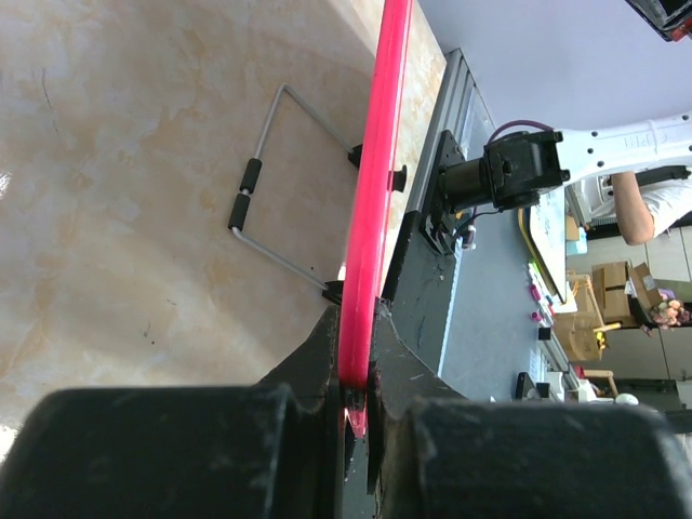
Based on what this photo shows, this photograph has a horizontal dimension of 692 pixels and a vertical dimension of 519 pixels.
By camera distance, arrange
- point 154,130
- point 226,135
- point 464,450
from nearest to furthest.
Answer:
1. point 464,450
2. point 154,130
3. point 226,135

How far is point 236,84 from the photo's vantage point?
320 mm

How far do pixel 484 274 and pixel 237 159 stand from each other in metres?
0.488

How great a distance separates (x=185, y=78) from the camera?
285mm

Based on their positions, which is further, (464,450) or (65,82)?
(65,82)

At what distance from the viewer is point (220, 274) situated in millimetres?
286

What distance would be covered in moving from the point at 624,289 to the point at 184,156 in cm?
406.6

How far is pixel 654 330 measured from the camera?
3.301 meters

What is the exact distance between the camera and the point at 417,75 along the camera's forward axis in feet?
1.957

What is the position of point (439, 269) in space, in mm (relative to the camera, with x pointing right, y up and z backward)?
(114, -12, -549)

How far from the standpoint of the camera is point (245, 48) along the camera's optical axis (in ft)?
1.093

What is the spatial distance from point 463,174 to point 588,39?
37.5 cm

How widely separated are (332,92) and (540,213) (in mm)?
674

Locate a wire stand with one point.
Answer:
(251,175)

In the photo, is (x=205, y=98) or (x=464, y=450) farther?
(x=205, y=98)

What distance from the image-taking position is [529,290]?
86.7cm

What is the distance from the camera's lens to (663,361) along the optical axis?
131.40 inches

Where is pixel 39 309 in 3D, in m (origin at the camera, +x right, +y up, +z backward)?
(-0.150, -0.024, -0.201)
